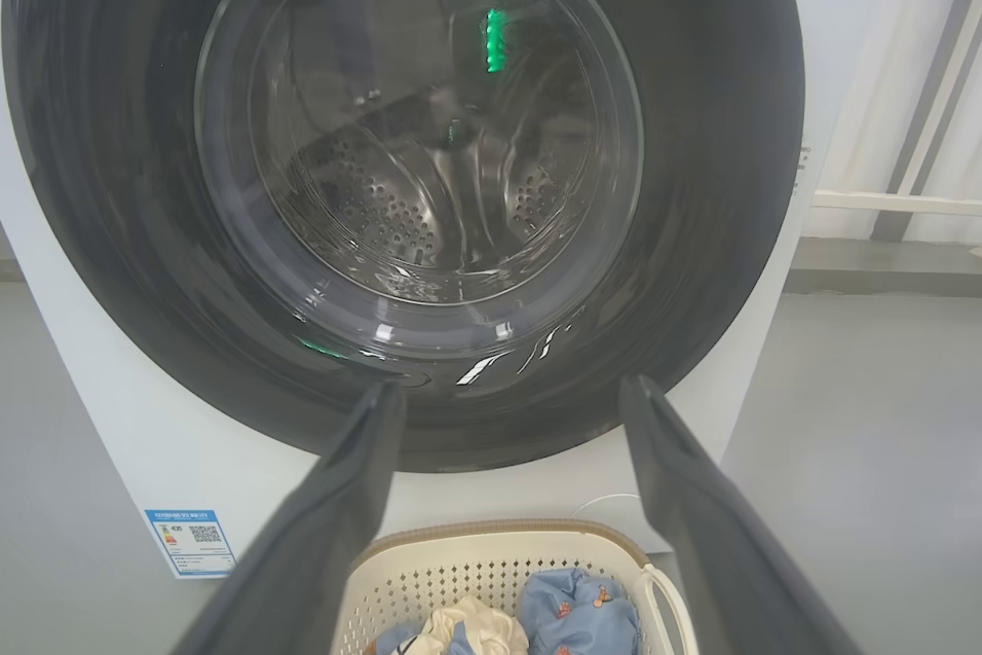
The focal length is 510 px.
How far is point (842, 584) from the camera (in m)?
0.619
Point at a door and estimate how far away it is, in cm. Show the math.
Location: (721, 198)
Edge pixels: (42, 207), (785, 207)
Apparent size = 785 - 42 = 743 px
Actual size ≈ 48.2 cm
Depth = focal length · actual size / apparent size = 510 · 48.2 / 743 = 33.1 cm
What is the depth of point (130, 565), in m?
0.577
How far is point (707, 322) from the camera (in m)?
0.377
